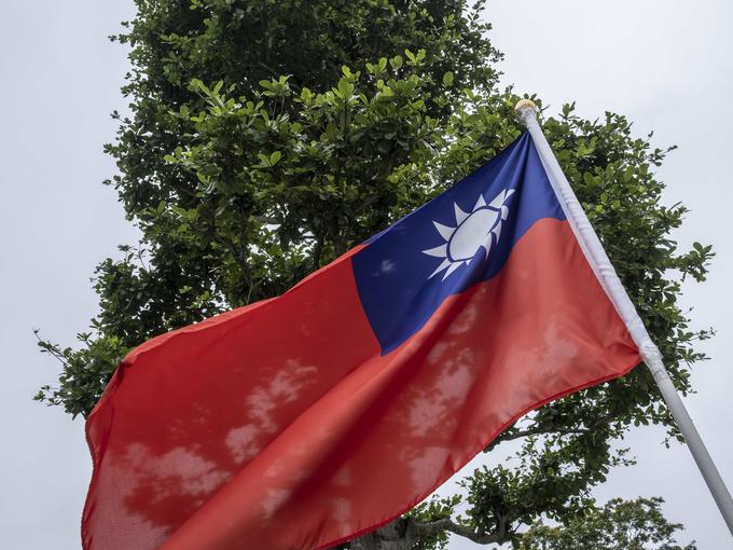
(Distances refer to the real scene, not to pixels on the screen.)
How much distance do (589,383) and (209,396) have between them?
7.43 ft

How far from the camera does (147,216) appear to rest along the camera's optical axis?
9775 millimetres

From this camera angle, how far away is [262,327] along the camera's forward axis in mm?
4311

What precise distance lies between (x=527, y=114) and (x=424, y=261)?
3.99 ft

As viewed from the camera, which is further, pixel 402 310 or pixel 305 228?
pixel 305 228

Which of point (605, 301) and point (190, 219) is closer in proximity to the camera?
point (605, 301)

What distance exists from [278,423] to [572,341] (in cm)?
185

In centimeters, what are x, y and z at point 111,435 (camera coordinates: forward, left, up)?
(389, 147, -92)

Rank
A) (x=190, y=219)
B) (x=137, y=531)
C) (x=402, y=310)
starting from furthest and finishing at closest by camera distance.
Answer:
(x=190, y=219)
(x=402, y=310)
(x=137, y=531)

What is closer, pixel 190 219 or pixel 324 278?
pixel 324 278

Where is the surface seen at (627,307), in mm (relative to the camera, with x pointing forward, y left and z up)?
(3561, -1452, -182)

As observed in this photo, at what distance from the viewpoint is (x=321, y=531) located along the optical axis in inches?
140

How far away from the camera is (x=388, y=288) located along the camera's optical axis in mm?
4497

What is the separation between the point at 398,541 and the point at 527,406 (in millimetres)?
5195

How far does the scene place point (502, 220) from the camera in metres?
4.35

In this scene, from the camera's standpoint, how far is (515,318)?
4042mm

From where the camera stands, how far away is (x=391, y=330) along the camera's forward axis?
436cm

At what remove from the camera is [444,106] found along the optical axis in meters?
10.5

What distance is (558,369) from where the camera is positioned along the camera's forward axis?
3630 mm

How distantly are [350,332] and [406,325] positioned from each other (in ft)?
1.25

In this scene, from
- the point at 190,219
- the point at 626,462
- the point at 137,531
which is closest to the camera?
the point at 137,531

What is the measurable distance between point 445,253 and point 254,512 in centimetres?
203

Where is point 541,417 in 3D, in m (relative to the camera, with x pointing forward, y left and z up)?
(8.72, -2.36, -1.92)
